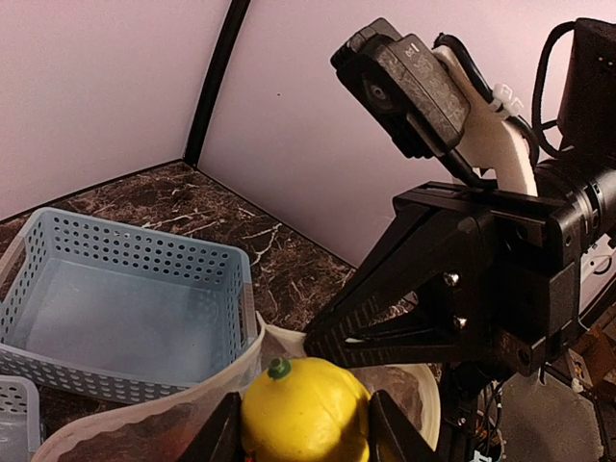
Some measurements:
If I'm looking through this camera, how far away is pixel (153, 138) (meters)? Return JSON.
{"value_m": 0.66}
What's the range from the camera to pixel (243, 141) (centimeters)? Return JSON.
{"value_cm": 75}
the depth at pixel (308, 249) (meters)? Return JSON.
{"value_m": 0.65}
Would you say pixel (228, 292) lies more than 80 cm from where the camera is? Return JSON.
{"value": false}
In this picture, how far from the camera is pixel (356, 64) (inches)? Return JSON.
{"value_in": 4}
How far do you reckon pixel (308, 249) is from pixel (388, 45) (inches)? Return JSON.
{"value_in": 22}
